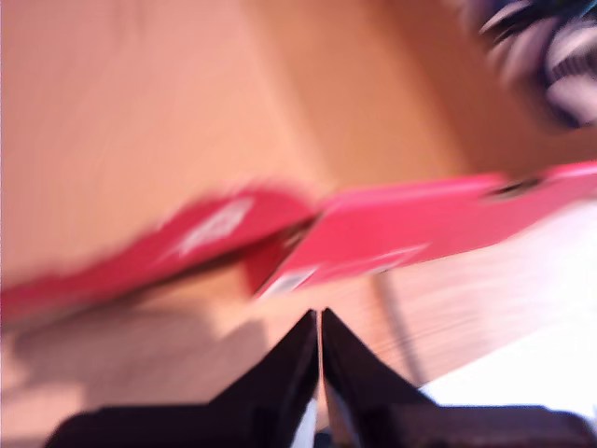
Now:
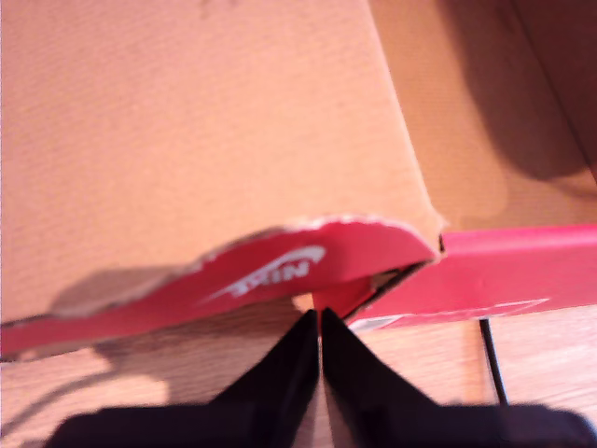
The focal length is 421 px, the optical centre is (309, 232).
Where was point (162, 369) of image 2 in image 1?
[119, 343]
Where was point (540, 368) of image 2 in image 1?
[432, 305]
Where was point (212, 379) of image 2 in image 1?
[165, 346]
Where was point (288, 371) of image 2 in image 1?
on the gripper
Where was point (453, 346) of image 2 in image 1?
[365, 296]
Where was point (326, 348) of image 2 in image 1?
on the gripper
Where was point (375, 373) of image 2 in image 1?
on the gripper
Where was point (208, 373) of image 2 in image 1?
[161, 342]
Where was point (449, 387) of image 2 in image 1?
[363, 328]
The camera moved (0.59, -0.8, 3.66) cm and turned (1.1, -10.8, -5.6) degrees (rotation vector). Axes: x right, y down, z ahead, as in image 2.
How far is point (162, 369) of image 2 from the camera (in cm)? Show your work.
Same point in image 1: (119, 343)
Lens distortion: small
With the camera's turn undone = (119, 343) rotated by (-1.1, 10.8, 5.6) degrees = (198, 330)
Disparity in y = 330 − 369 = -39 px
Pixels from centre = 330 − 232 = 98 px
Depth = (focal length × move down − pixels from centre × move ahead) ÷ disparity = (421 × (-0.8) − 98 × 3.66) ÷ (-39) = (-336.8 − 358.68) ÷ (-39) = -695.48 ÷ (-39) = 17.8 cm
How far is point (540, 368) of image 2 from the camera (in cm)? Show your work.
Same point in image 1: (432, 305)
Lens distortion: small
With the camera's turn undone = (432, 305) rotated by (-1.1, 10.8, 5.6) degrees = (516, 336)
Disparity in y = 336 − 368 = -32 px
Pixels from centre = 336 − 232 = 104 px
Depth = (focal length × move down − pixels from centre × move ahead) ÷ disparity = (421 × (-0.8) − 104 × 3.66) ÷ (-32) = (-336.8 − 380.64) ÷ (-32) = -717.44 ÷ (-32) = 22.4 cm
